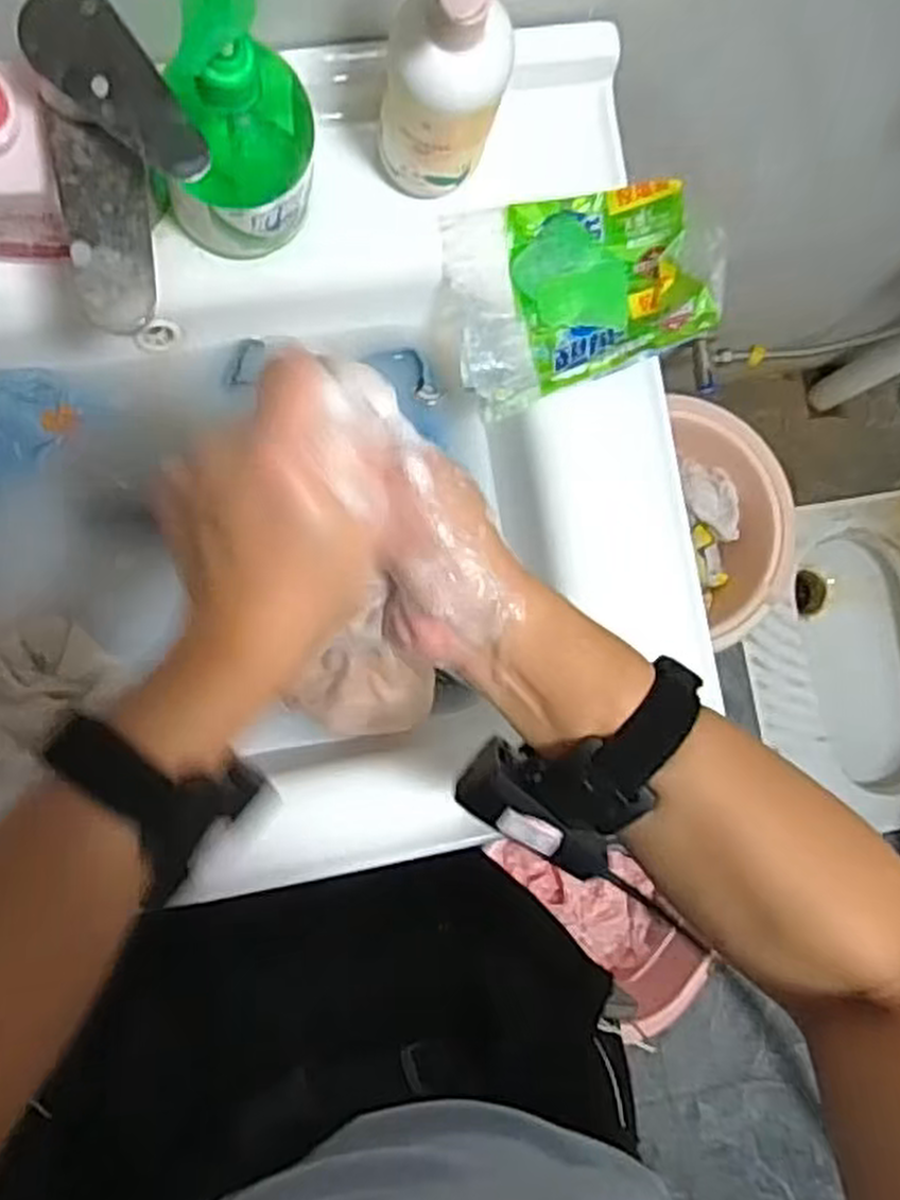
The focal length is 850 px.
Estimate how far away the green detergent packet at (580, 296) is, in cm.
50.5
